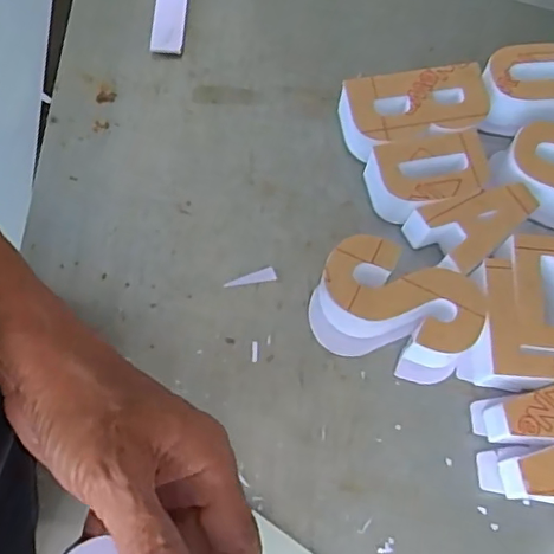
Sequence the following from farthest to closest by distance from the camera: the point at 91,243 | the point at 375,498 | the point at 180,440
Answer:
the point at 91,243 → the point at 375,498 → the point at 180,440

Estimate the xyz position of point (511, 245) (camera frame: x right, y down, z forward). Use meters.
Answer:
(0.169, -0.023, 0.487)

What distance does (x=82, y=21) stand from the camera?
1.911 feet

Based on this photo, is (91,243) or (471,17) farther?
(471,17)

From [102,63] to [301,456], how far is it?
367 millimetres

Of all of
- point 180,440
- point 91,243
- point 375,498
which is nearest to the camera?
point 180,440

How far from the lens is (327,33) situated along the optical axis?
0.59 meters

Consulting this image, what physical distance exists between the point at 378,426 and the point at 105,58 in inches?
15.03

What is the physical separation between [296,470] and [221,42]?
37.0 centimetres

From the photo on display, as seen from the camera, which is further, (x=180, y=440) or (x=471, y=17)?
(x=471, y=17)

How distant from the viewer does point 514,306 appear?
0.47 metres

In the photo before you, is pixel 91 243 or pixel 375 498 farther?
pixel 91 243

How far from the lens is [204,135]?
551 millimetres

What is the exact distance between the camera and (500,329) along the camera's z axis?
0.46 m

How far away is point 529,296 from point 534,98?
0.17 m

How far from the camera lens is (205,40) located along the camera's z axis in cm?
58.6

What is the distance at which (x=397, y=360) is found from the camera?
0.49 meters

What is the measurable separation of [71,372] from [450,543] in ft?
1.01

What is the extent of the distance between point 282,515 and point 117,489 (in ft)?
0.75

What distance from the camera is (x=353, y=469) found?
47.1cm

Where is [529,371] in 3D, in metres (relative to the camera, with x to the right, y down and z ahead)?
(0.168, 0.062, 0.457)

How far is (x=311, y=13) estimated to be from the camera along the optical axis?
60.2cm

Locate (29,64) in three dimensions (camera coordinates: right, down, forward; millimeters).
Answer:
(-580, -497, 1486)
